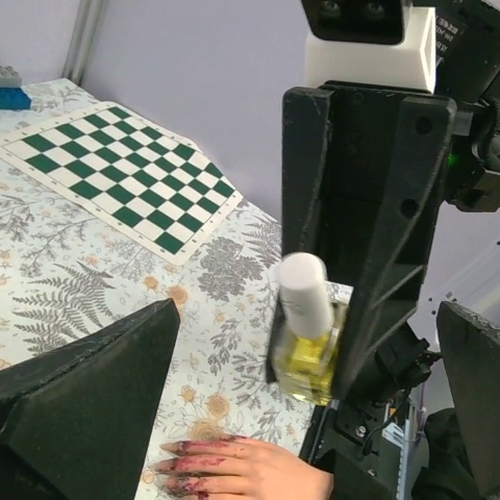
<question>Is the gripper pointing at the white cap seen at column 299, row 271 with an error of more than 3 cm? Answer in JSON.</question>
<answer>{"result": false}</answer>
<question>Toward the bottle, does the white cap seen at column 299, row 271 need to move up or down in the image? Answer in JSON.</question>
<answer>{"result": "down"}</answer>
